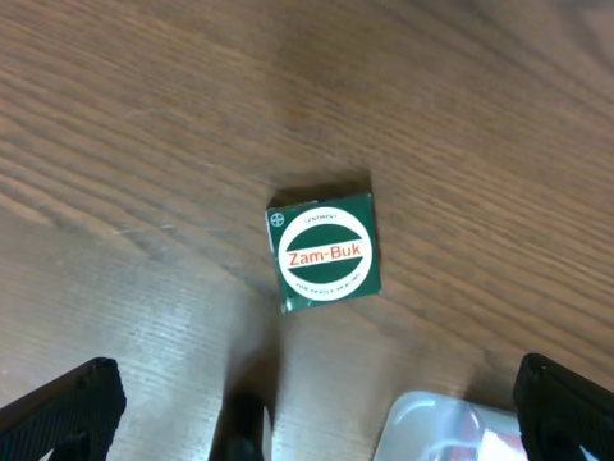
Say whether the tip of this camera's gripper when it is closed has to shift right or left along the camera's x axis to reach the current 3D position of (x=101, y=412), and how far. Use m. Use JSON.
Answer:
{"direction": "left", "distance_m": 0.043}

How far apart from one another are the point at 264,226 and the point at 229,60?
0.105m

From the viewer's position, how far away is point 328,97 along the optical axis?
26.5cm

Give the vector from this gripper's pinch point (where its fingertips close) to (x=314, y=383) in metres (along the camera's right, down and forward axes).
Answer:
(0.005, 0.072, 0.191)

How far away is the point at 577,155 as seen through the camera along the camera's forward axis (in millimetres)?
282

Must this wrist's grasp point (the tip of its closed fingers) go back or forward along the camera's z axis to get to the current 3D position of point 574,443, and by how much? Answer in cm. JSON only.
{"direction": "back", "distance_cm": 1.9}

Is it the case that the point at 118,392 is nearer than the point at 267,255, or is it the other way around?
the point at 118,392

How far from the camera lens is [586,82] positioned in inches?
10.89

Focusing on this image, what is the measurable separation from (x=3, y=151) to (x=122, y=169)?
0.235ft

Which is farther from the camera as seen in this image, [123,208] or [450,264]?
[450,264]

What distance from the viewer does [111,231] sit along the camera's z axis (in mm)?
264

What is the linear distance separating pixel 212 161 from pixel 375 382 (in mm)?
186

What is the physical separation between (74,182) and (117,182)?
0.085 feet

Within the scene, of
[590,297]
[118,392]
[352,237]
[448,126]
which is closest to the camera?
[118,392]

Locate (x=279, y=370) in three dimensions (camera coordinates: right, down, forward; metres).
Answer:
(-0.019, 0.096, 0.284)

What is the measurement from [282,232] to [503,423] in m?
0.200

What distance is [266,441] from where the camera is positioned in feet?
0.846

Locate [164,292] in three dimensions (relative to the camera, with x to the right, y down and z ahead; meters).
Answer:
(-0.093, 0.040, 0.271)

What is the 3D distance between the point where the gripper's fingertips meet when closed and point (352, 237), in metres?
0.160

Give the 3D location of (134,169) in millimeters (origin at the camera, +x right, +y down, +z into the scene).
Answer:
(-108, -38, 261)

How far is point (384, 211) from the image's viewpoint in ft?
0.908

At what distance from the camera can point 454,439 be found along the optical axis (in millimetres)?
297

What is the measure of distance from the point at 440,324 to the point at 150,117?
23.6 cm

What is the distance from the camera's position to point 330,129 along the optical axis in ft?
0.877

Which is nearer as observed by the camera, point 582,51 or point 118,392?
point 118,392

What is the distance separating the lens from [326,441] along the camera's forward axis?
29.2 centimetres

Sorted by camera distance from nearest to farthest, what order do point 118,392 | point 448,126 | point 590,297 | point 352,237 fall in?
point 118,392
point 352,237
point 448,126
point 590,297
